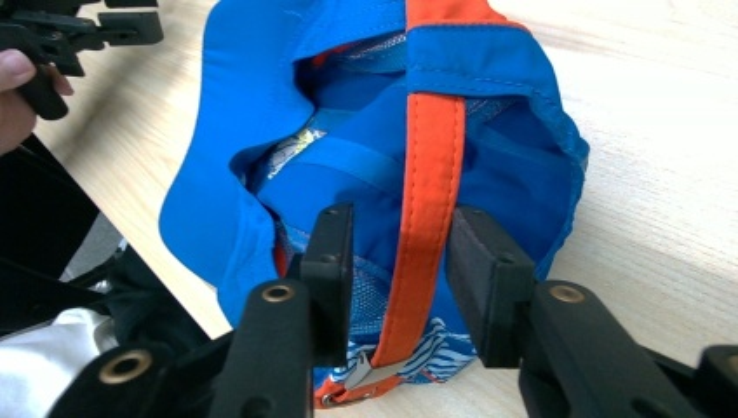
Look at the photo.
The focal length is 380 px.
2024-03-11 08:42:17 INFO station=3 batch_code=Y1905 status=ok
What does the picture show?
A black gripper is positioned over a fabric cap lying on a pale wooden surface, with its strap between the jaws.
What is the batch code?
The batch code is Y1905.
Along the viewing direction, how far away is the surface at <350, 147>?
~14.8 cm
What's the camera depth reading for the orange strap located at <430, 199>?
~8.7 cm
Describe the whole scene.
A blue cap with an orange strap lies on a light wood-grain surface, with its inside showing. Two black gripper jaws reach in from the bottom, on either side of the strap. At the top left, a hand holds another black device.
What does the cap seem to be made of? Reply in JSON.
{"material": "fabric"}
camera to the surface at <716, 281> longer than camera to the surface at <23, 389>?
no
